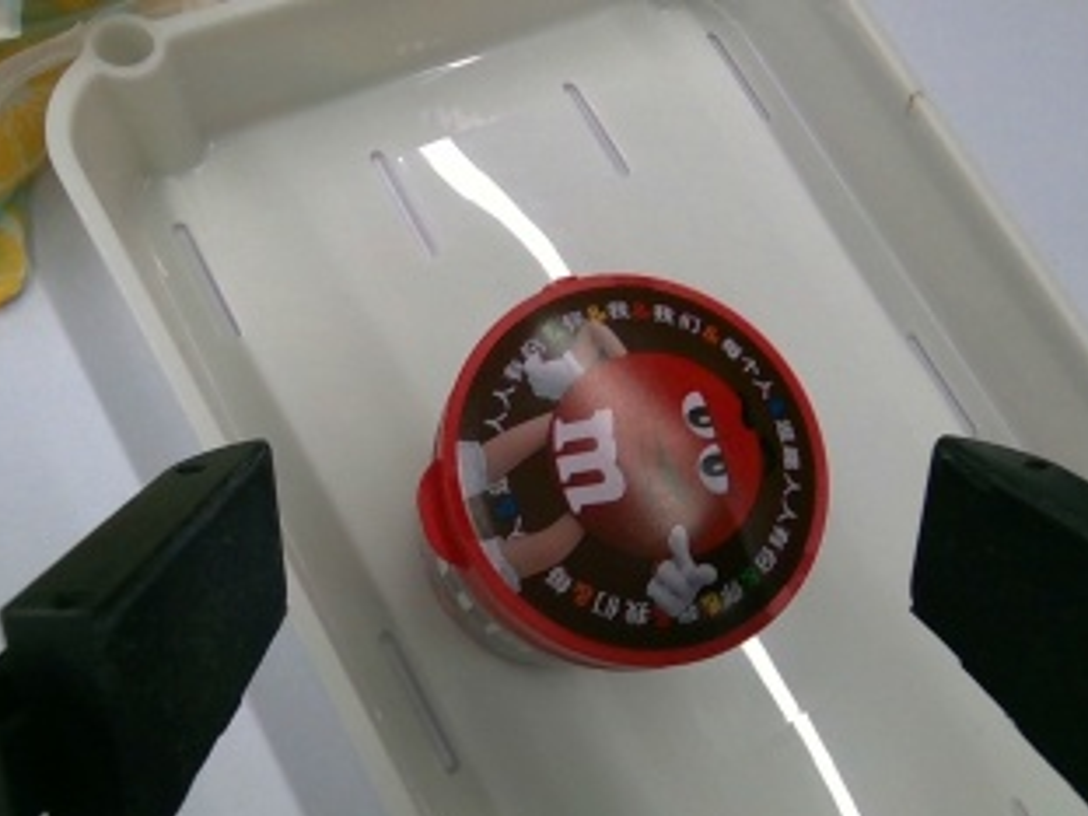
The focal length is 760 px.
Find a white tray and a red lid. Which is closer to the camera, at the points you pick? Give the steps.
White tray: pixel (344, 166), depth ≈ 20.6 cm
Red lid: pixel (620, 492), depth ≈ 11.5 cm
Comparison: 11.5 < 20.6
Answer: red lid
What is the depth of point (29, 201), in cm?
18.8
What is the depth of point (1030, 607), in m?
0.08
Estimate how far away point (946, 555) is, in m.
0.09
